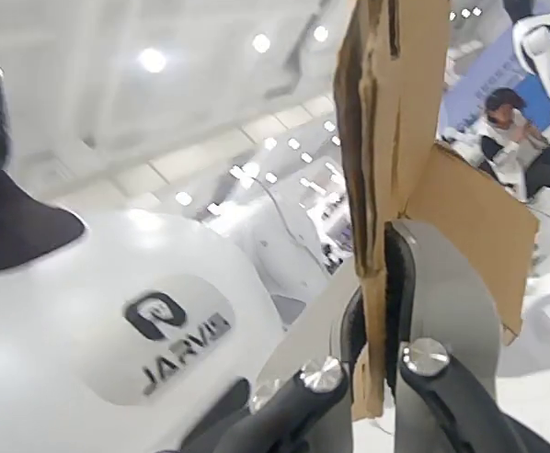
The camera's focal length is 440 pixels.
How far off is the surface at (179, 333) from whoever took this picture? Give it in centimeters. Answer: approximately 27.4 cm
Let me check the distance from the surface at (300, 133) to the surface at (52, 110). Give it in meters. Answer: approximately 3.188 m
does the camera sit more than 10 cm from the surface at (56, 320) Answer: yes
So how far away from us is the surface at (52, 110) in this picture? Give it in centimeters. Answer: approximately 487.1 cm
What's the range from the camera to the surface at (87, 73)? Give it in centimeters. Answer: approximately 479.3 cm
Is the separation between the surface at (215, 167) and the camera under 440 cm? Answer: no
